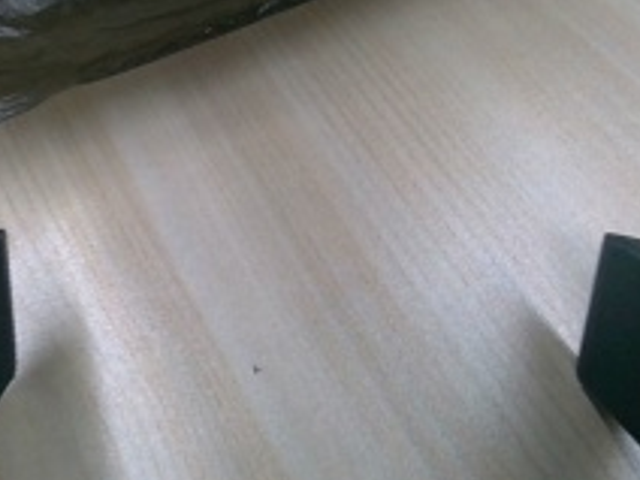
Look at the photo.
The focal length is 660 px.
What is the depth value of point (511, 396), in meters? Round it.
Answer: 0.13
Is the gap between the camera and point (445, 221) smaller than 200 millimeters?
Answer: yep
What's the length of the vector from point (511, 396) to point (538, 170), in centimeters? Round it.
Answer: 5
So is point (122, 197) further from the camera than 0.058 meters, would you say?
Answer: yep
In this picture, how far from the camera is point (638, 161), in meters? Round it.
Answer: 0.15
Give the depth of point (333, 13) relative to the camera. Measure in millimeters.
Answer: 154
